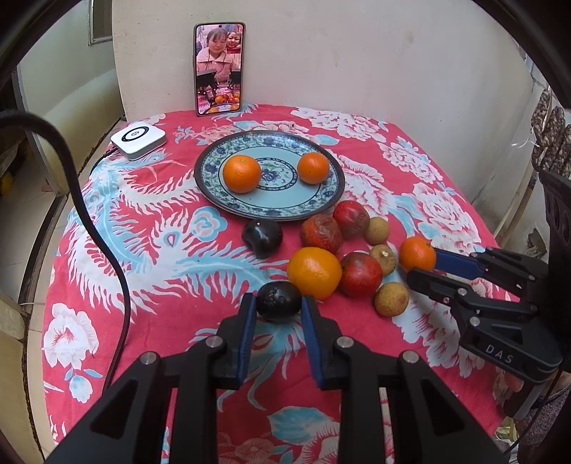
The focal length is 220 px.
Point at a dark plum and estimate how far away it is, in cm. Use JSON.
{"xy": [279, 302], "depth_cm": 11.7}
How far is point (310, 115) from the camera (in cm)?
33.4
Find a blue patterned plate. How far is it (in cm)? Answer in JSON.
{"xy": [211, 186], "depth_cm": 18.9}
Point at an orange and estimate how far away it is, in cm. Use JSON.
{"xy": [416, 253], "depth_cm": 14.2}
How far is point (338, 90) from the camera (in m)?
0.323
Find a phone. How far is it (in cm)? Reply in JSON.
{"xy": [218, 68], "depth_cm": 24.2}
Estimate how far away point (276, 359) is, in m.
0.120
